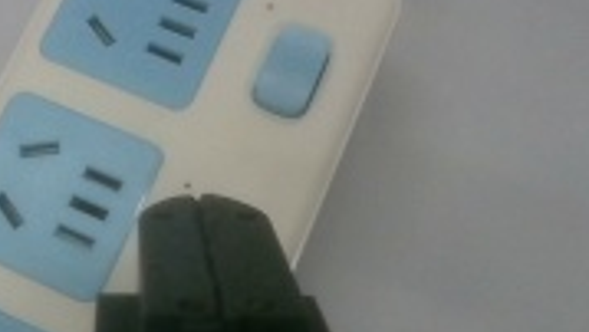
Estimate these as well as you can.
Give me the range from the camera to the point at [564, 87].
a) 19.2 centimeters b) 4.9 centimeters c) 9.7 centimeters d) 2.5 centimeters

a

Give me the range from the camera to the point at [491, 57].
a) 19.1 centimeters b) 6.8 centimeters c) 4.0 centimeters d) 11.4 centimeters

a

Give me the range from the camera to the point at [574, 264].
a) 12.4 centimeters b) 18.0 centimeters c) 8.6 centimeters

b

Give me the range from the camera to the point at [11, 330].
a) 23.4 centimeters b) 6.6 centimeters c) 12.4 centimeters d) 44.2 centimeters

c

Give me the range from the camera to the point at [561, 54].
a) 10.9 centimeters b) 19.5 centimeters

b

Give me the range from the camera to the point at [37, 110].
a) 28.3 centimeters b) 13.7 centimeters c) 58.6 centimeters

b

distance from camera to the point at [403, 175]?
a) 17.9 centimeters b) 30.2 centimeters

a

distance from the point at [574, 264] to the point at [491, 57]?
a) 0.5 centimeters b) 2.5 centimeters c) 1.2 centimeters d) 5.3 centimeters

d

